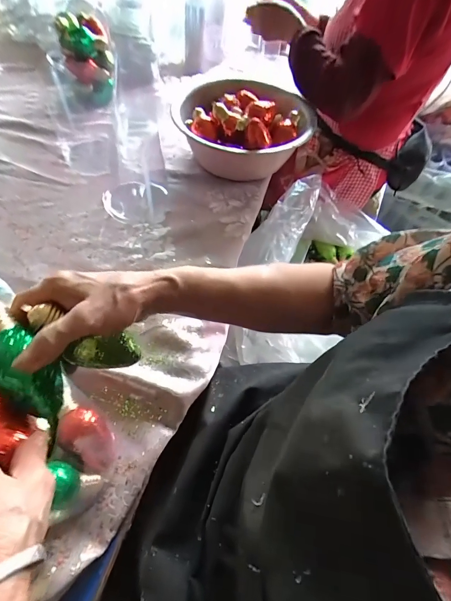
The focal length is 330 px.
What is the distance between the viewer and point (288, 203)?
74.9 centimetres

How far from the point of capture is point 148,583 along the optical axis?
0.322 m

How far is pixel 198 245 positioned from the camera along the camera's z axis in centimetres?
58.7

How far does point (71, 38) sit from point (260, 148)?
0.510 meters

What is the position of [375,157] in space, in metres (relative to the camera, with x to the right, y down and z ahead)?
(0.379, -0.361, 0.846)

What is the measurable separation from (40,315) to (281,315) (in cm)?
21.9

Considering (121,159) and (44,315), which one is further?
(121,159)

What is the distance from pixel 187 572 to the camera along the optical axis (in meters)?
0.328

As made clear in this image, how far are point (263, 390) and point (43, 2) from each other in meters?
1.547

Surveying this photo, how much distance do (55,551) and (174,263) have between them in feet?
1.336

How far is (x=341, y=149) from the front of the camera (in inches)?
32.11

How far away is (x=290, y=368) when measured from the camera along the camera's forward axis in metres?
0.455

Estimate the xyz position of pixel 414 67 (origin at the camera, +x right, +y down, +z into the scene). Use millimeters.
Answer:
(382, -472, 682)

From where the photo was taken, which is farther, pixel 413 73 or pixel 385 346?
pixel 413 73

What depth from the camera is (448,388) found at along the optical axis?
0.178 metres

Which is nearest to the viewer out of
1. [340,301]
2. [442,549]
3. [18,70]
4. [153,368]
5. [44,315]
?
[442,549]

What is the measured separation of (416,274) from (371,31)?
2.435 ft

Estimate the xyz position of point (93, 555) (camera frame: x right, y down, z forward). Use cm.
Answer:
(-13.5, 25.9, 33.3)

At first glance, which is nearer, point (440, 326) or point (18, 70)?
point (440, 326)

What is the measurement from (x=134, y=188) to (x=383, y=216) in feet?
3.623

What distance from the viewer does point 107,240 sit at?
58.5cm

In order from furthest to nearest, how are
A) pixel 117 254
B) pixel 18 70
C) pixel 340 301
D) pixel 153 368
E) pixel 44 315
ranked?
pixel 18 70 → pixel 117 254 → pixel 153 368 → pixel 340 301 → pixel 44 315

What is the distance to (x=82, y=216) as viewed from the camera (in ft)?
2.022
